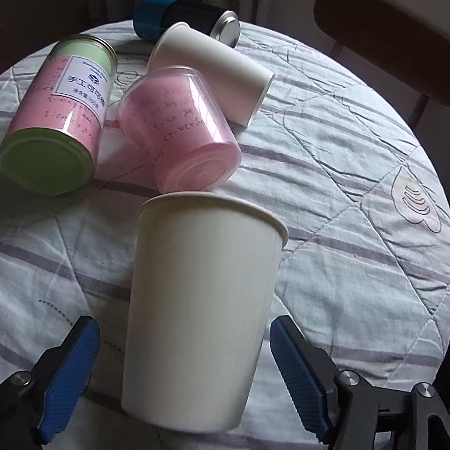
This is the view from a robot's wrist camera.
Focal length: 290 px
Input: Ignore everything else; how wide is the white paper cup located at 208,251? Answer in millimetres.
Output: Around 55 mm across.
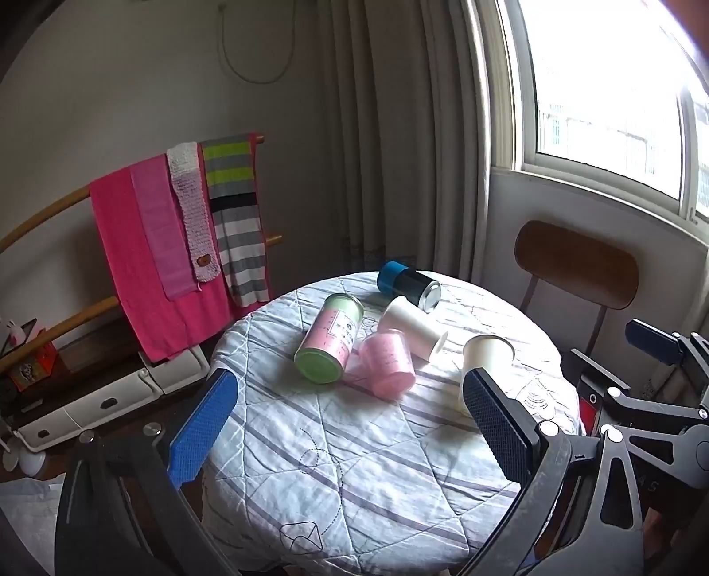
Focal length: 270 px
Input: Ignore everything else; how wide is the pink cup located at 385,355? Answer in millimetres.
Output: Around 55 mm across.
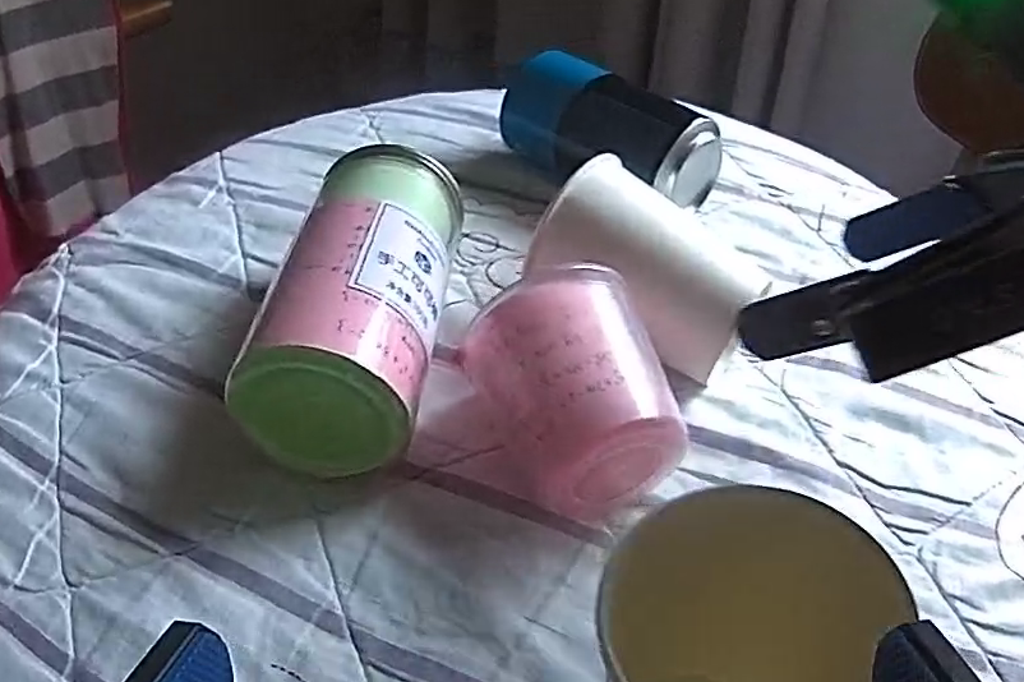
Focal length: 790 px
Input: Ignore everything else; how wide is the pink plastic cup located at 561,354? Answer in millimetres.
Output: Around 59 mm across.
